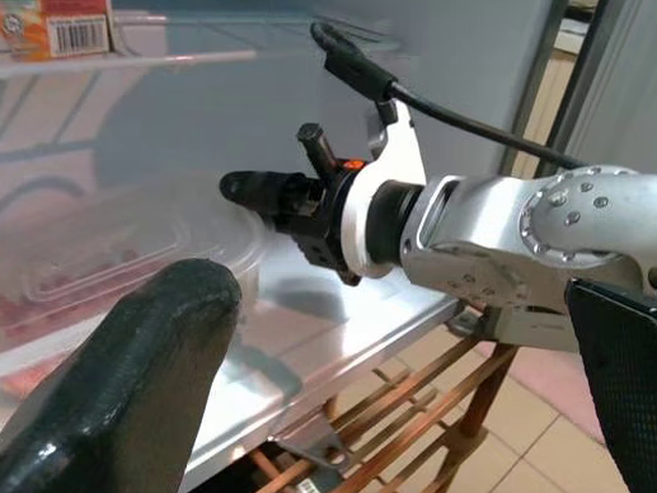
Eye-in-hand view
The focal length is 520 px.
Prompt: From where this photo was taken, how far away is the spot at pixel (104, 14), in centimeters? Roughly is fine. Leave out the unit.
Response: 25

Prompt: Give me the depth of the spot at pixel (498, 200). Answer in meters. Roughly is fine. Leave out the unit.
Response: 0.21

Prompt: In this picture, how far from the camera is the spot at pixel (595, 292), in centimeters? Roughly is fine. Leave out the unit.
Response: 9

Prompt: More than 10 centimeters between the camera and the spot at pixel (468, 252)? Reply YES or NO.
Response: YES

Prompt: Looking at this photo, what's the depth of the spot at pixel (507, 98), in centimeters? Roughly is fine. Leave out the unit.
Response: 34

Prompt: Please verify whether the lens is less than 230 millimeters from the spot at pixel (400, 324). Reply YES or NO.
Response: NO

